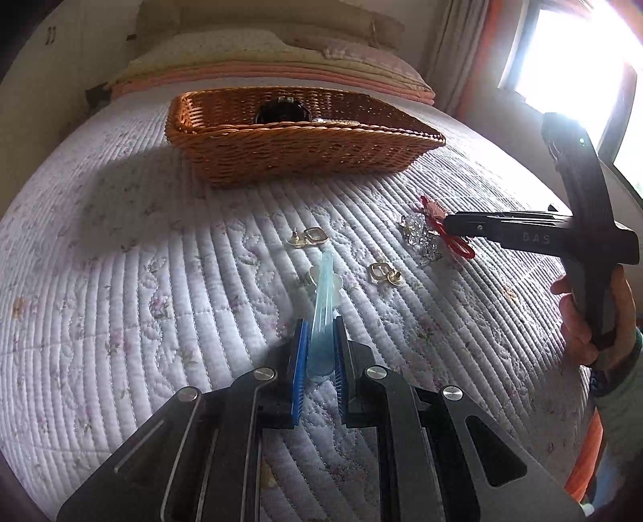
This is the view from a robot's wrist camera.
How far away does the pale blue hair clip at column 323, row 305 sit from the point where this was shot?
I'd estimate 12.6 cm.
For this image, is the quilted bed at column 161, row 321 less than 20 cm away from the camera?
yes
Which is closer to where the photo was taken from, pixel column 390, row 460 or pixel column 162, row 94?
It's pixel column 390, row 460.
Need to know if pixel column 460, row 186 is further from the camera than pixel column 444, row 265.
yes
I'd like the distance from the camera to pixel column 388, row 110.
Depth: 28.9 cm.
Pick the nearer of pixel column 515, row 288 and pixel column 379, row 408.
Closer: pixel column 379, row 408
